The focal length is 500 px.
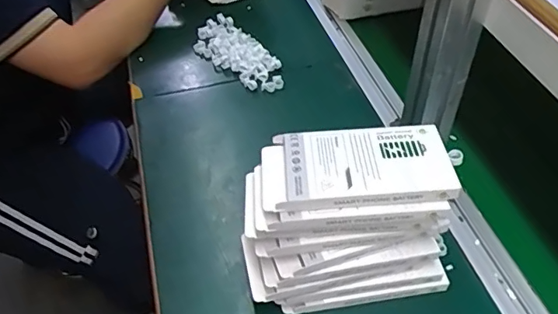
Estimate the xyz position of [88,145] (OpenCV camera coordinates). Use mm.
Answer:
(-395, -23, 1027)

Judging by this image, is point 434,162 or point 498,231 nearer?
point 434,162

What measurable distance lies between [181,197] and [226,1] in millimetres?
377

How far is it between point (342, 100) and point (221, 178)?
192 millimetres

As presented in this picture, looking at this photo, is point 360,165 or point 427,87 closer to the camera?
point 360,165

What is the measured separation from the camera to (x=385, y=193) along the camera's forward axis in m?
0.377

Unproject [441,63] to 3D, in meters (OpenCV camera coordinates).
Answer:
(0.153, -0.088, 0.465)

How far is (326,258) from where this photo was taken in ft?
1.353

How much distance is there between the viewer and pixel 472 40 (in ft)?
1.473

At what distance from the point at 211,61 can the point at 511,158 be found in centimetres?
44.7

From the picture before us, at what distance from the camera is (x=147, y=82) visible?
67.3cm

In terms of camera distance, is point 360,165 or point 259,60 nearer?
point 360,165

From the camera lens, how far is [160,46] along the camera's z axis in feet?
2.302

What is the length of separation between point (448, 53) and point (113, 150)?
0.780 metres

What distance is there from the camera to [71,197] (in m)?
0.890

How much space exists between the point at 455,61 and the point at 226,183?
0.265 m

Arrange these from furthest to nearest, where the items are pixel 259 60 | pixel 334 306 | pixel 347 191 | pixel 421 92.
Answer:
pixel 259 60
pixel 421 92
pixel 334 306
pixel 347 191

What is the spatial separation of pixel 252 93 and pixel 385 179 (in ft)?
0.975

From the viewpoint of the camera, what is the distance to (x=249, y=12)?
0.774 m

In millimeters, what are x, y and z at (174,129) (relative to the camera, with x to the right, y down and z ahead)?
(-127, -34, 605)

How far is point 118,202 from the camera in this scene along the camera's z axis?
919 millimetres

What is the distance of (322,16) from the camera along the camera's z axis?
2.482ft

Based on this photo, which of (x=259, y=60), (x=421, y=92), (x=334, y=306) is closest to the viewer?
(x=334, y=306)
